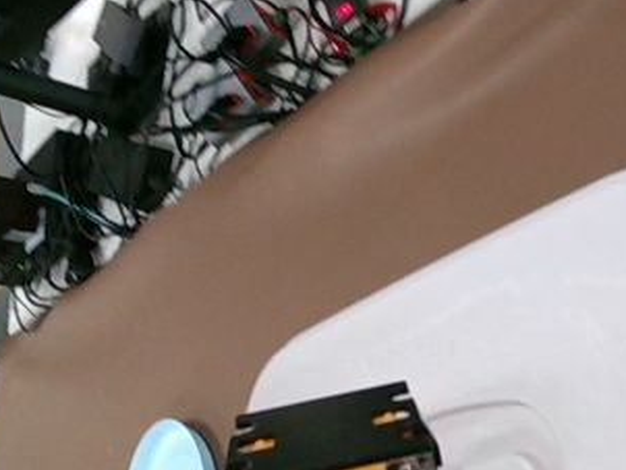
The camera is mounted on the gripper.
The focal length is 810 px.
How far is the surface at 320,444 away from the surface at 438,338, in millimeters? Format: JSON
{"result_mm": 235}

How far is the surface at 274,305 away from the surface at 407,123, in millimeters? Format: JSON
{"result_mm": 228}

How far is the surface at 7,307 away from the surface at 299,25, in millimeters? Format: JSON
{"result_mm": 964}

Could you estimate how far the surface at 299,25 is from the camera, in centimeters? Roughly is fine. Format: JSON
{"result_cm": 84}

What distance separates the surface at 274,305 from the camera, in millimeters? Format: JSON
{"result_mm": 770}

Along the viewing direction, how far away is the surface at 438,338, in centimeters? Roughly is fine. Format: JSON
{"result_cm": 37}

